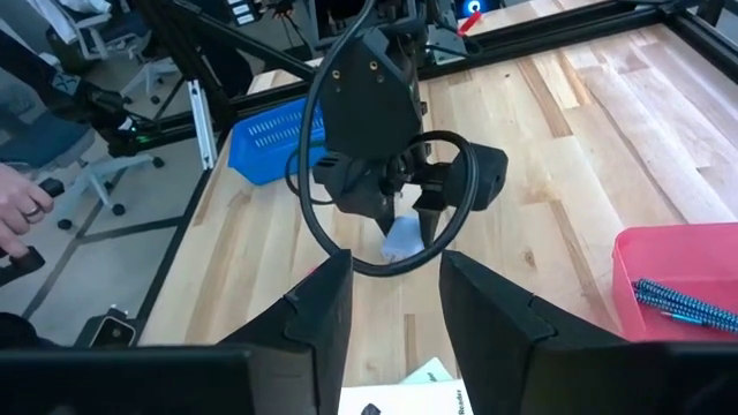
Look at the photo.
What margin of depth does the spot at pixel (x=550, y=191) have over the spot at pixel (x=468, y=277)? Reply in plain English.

By about 0.323 metres.

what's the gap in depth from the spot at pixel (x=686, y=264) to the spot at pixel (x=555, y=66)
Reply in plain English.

Roughly 0.249 metres.

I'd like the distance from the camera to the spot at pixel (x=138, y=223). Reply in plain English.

I'd say 2.045 metres.

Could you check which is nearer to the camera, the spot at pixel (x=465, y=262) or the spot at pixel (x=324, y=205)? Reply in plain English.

the spot at pixel (x=465, y=262)

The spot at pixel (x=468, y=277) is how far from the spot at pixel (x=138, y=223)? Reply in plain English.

Best guess: 2.342 metres.

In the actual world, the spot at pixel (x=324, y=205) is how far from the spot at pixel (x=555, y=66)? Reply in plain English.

roughly 0.397 metres

